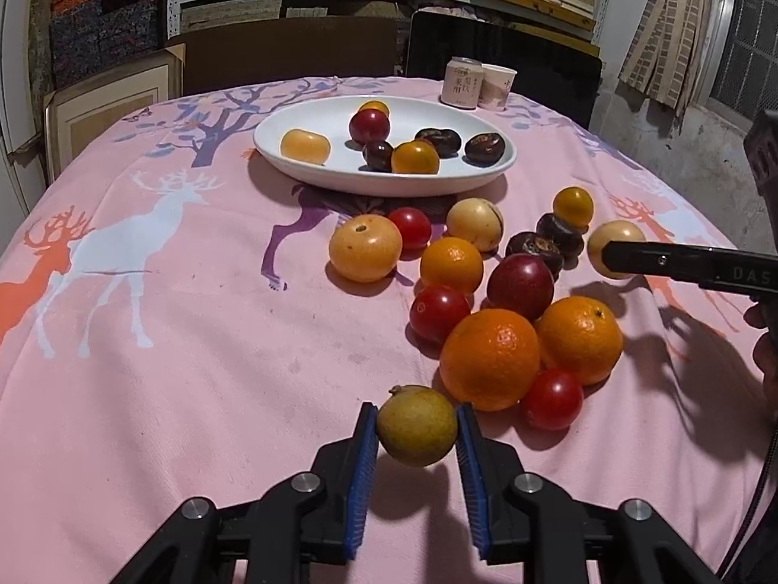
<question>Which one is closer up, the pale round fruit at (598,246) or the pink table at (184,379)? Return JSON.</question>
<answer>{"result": "pink table"}</answer>
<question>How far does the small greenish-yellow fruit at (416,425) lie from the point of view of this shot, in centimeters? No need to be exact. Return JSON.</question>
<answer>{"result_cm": 10}</answer>
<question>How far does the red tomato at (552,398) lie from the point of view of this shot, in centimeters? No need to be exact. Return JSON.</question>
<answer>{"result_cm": 14}</answer>
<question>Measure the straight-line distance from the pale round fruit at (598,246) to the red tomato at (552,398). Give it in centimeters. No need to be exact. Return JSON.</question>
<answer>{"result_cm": 11}</answer>
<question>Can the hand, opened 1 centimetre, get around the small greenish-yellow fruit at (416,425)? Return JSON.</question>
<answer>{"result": false}</answer>
